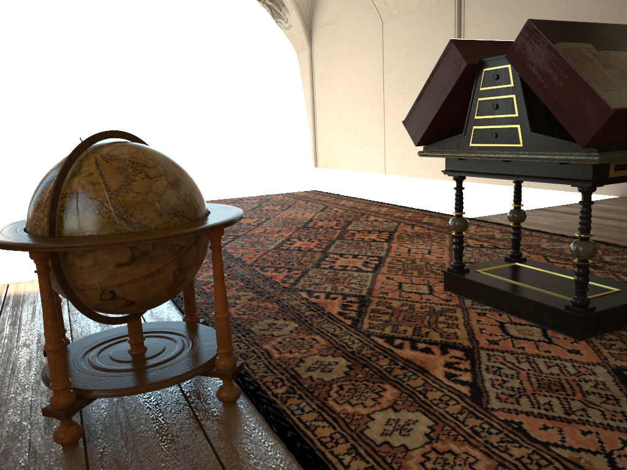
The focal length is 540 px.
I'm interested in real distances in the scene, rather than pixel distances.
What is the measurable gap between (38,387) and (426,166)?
1218cm

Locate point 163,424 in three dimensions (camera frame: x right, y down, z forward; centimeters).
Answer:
(-74, 89, 270)

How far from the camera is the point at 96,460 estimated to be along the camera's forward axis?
7.94 ft

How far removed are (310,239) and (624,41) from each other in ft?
13.9

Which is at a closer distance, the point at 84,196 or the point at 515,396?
the point at 84,196

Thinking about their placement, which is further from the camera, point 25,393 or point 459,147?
point 459,147

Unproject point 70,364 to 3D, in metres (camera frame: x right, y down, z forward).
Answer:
(-1.29, 0.63, 2.88)

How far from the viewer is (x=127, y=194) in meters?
2.48

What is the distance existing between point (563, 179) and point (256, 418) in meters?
2.30

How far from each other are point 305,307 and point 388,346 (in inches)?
39.3

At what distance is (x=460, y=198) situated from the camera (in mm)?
4332

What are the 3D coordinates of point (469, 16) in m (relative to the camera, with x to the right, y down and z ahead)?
(3.50, -5.12, 12.14)

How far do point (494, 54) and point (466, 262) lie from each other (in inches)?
87.0

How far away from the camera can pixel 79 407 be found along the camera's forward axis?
2.53m

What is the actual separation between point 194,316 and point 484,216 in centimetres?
575

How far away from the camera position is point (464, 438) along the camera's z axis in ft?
7.91

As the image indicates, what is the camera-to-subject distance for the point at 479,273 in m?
4.36

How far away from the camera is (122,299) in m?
2.61

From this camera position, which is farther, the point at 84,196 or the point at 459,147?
the point at 459,147

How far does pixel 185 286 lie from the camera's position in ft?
9.43

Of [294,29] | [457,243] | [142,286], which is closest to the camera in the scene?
[142,286]

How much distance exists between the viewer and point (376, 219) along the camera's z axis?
26.8 ft

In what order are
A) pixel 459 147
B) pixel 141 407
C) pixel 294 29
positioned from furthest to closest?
pixel 294 29, pixel 459 147, pixel 141 407
